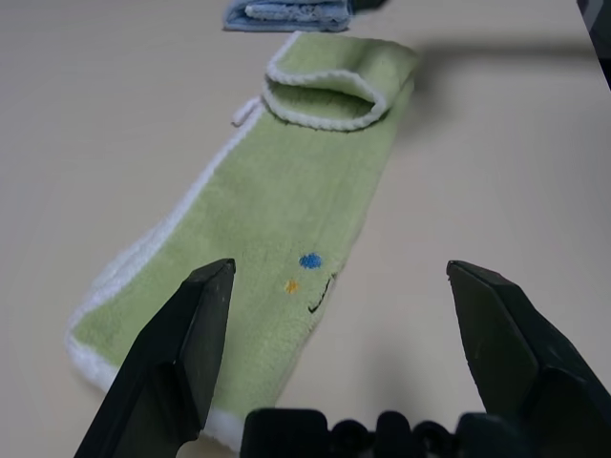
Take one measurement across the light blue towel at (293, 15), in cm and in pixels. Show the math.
Real span ≈ 16.7 cm
Opposite edges: (224, 15), (350, 15)
Apparent span = 350 - 224 = 126 px
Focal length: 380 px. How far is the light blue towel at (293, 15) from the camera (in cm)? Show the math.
Depth = focal length · real span / apparent span = 380 · 16.7 / 126 = 50.4 cm
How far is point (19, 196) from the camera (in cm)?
28.7
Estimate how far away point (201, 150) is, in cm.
31.4
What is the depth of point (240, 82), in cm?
39.3
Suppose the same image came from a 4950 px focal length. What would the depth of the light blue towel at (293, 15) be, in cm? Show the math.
Depth = focal length · real span / apparent span = 4950 · 16.7 / 126 = 656.1 cm
